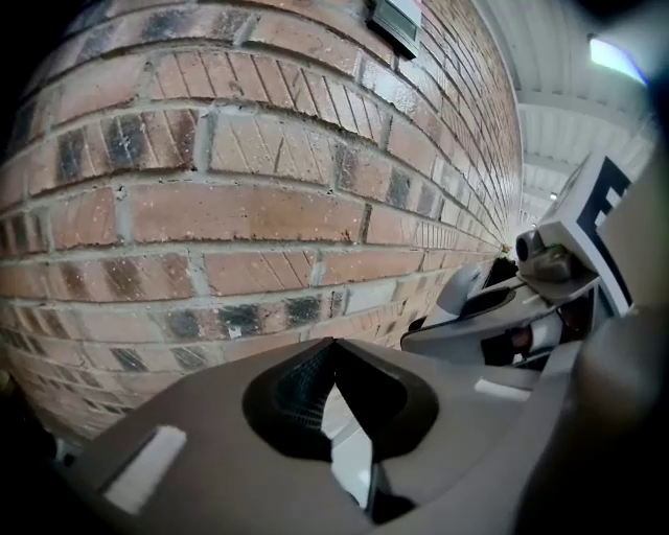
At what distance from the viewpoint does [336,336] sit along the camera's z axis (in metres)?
0.27

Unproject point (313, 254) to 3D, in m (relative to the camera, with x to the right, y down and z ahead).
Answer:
(-0.025, -0.012, 0.176)

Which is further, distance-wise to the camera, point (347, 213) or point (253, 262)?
point (347, 213)

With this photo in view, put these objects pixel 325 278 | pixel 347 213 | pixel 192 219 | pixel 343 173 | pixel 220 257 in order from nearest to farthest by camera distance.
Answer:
pixel 192 219
pixel 220 257
pixel 343 173
pixel 347 213
pixel 325 278

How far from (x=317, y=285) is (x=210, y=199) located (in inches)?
5.77

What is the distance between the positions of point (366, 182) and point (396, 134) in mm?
83

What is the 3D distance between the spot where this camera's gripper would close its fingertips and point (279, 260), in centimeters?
10.1

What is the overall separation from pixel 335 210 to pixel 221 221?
11.2cm

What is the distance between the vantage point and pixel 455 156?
241 mm

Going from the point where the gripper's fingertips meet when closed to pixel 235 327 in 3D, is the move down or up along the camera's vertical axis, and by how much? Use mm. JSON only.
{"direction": "down", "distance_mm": 20}

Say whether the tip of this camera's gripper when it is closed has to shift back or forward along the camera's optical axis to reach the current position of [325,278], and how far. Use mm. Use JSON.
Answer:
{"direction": "forward", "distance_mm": 89}

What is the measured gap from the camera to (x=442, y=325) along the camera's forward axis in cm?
9.0

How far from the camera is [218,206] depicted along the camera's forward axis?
0.11 meters

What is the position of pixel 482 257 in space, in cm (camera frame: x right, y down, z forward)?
(90.0, -4.8, 75.9)

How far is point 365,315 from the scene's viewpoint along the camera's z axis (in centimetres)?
28.4

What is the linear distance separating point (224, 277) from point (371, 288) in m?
0.21

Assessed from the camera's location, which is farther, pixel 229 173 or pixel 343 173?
pixel 343 173

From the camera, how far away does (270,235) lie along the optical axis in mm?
143

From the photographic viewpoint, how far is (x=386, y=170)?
0.580 ft

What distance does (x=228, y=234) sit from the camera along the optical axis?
12.3 centimetres

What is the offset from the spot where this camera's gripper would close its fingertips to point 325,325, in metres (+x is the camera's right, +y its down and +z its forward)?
(-0.023, 0.041, 0.128)

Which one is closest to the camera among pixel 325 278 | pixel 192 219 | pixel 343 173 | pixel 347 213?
pixel 192 219

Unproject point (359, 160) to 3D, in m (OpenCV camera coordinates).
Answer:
(0.026, -0.116, 0.155)

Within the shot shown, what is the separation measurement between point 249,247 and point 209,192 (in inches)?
2.34

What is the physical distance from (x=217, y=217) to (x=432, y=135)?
0.32m

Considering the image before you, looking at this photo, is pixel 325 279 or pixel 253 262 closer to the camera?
pixel 253 262

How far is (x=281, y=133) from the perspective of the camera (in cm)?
10.9
